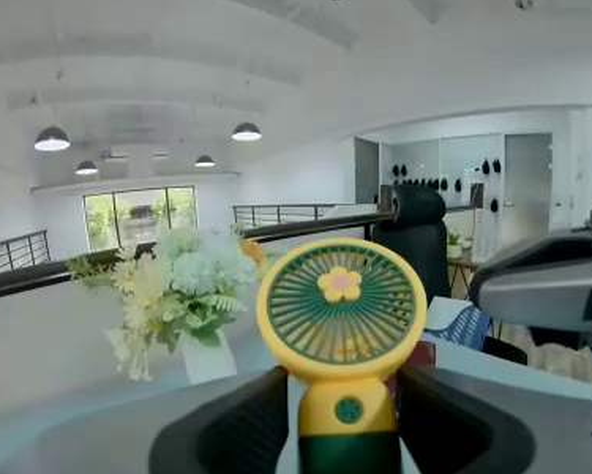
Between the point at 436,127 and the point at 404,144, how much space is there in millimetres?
936

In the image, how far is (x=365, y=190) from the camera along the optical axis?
4667mm

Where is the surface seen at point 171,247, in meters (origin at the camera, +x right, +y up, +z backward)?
(-0.126, -0.009, -0.233)

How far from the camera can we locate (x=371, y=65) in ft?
10.61

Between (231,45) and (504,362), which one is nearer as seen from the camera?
(504,362)

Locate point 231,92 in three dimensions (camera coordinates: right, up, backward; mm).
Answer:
(-1365, 2880, -4437)

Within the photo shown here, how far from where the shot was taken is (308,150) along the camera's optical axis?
4802 mm

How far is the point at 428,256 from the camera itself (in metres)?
0.93

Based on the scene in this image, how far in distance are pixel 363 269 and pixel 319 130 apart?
4.74 m

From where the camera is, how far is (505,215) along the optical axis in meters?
3.45

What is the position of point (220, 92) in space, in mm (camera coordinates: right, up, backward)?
(-1578, 2863, -4396)

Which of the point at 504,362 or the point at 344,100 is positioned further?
the point at 344,100

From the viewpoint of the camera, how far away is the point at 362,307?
105mm

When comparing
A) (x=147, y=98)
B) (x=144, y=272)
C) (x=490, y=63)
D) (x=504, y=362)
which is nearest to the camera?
(x=144, y=272)

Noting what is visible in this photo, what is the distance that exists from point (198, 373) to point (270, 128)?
18.955ft

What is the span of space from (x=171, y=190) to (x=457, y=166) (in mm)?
6703

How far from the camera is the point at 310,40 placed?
126.65 inches

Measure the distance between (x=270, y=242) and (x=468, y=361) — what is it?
57.4cm

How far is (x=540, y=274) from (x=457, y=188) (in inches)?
204.25

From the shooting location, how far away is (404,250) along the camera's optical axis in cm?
87.7

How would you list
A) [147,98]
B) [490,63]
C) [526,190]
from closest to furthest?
[490,63]
[526,190]
[147,98]

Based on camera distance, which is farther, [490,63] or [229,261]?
[490,63]

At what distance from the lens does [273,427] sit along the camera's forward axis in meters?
0.09
